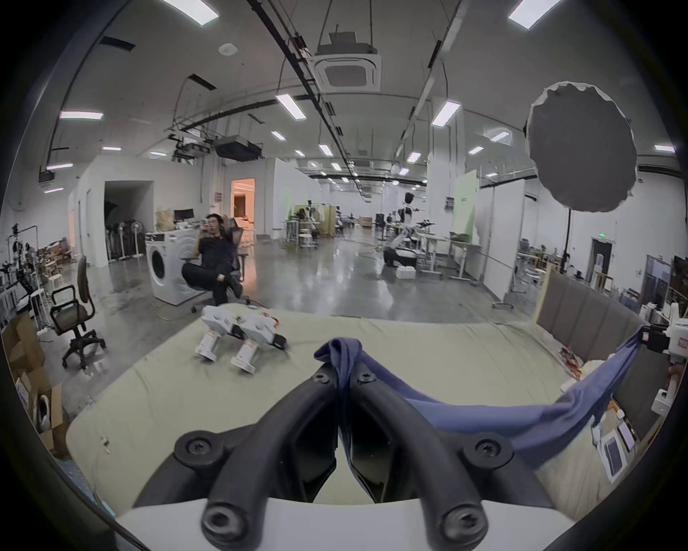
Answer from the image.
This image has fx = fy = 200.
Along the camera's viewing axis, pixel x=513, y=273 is 2148 mm out.
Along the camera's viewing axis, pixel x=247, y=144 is 5126 mm out.
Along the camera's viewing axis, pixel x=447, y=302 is 2484 mm out.
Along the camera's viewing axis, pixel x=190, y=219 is 5346 mm out.
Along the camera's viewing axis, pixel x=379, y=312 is 2198 mm out.
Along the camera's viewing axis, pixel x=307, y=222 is 5924 mm out.
